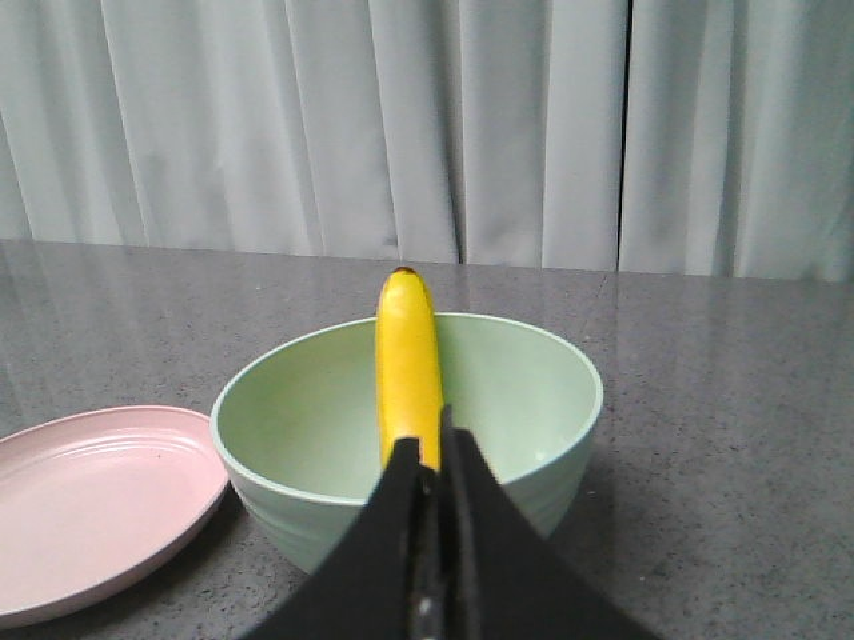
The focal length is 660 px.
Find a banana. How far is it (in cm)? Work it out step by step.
Pixel: (407, 367)
Edges: (377, 370), (441, 368)
Span in pixels = √((441 − 377)² + (370 − 368)²) = 64 px
Physical span ≈ 3.9 cm
Distance = focal length × physical span ÷ span in pixels = 660 × 3.9 ÷ 64 = 40.2 cm
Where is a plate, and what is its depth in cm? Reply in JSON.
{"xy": [94, 494], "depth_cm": 43.3}
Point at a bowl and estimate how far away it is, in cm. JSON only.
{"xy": [294, 427], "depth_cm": 40.1}
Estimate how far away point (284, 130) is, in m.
0.879
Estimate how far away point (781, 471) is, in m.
0.416
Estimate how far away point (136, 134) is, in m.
0.971
